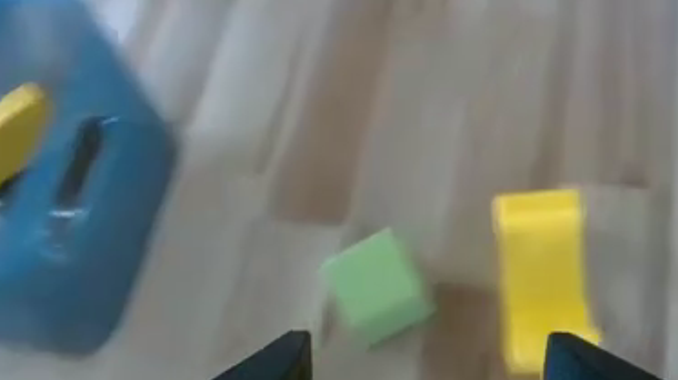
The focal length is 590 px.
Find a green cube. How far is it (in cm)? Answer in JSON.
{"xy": [378, 284], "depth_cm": 21.4}
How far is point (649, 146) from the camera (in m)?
0.242
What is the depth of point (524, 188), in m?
0.247
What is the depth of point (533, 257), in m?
0.220
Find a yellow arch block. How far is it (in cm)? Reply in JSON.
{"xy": [542, 277], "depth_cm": 21.9}
